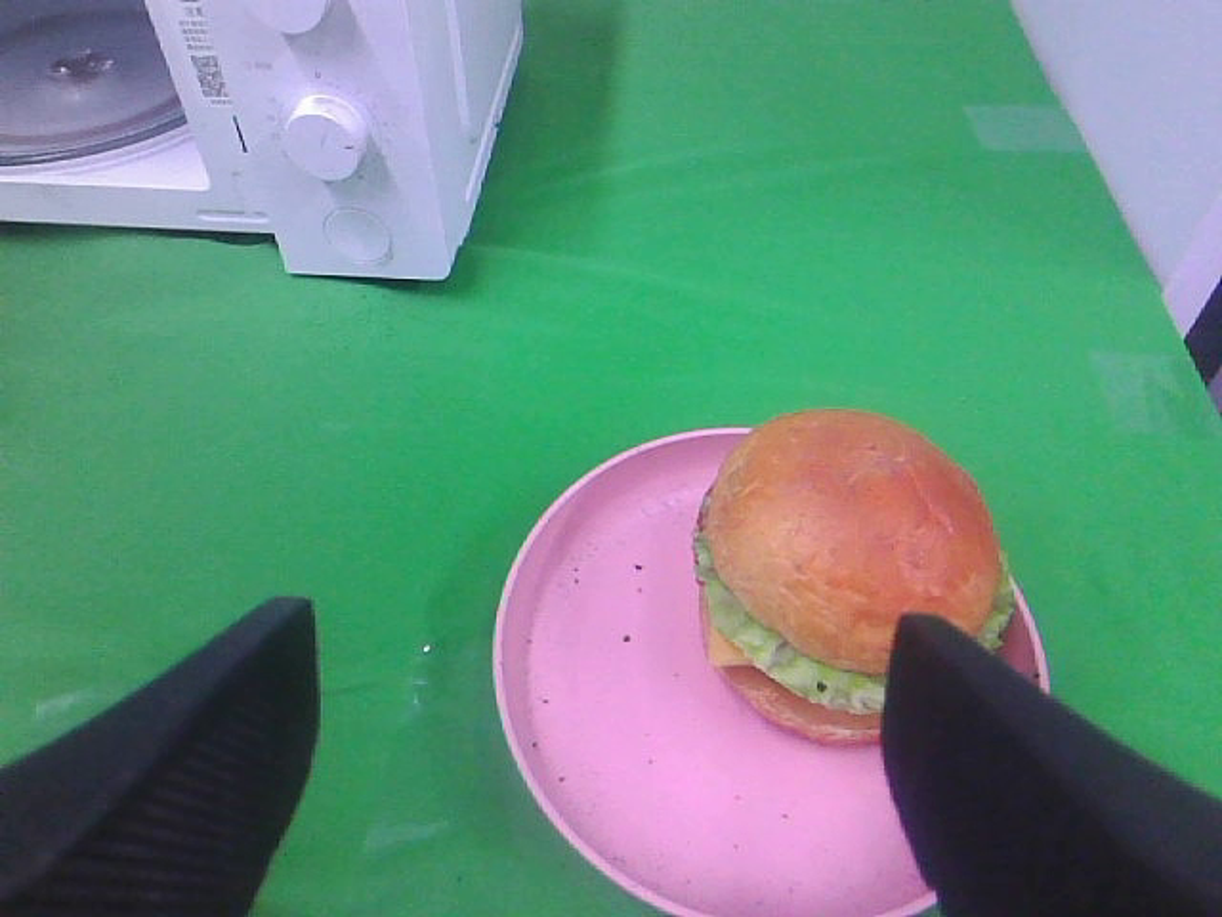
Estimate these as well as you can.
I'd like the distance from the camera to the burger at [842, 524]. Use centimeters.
approximately 31.9cm
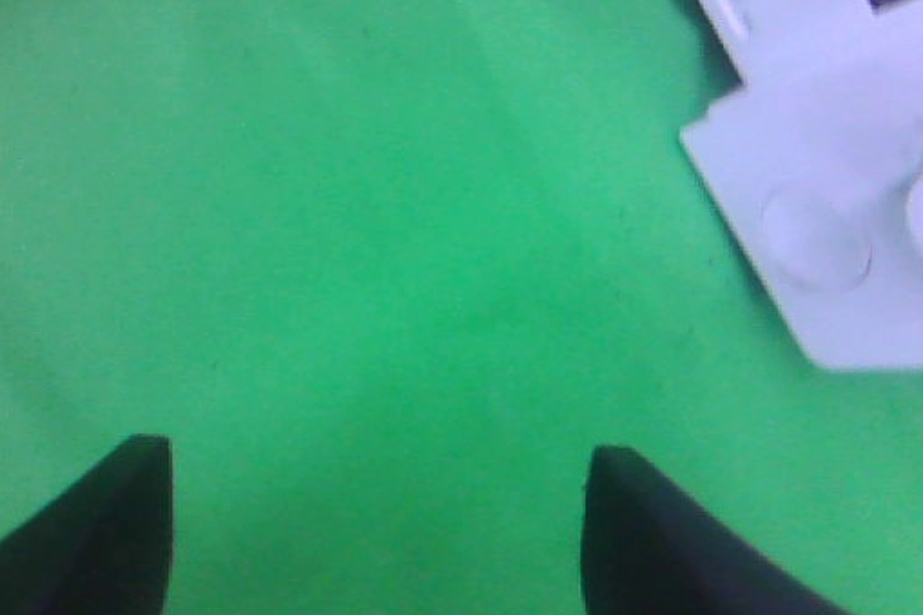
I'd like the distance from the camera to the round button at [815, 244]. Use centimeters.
approximately 25.4cm
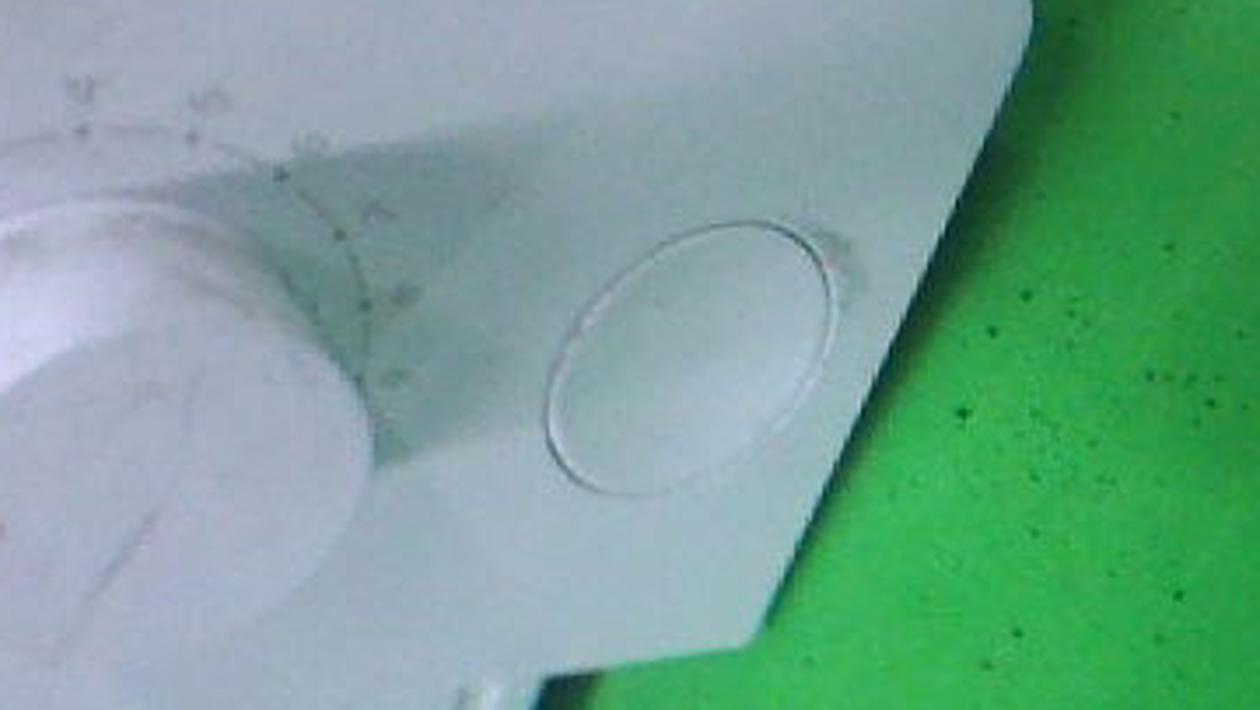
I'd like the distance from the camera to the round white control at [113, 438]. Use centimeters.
approximately 13.0cm
